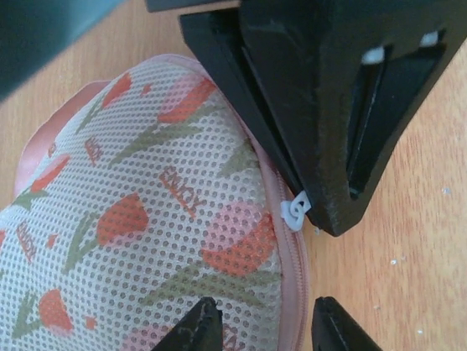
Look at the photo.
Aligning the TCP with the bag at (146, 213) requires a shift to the left.
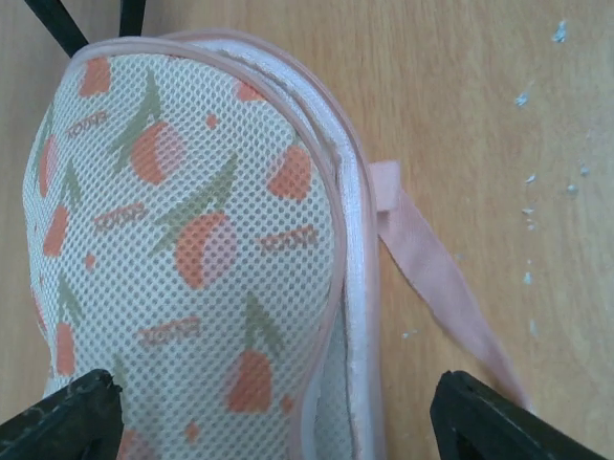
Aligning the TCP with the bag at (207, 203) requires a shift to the left.
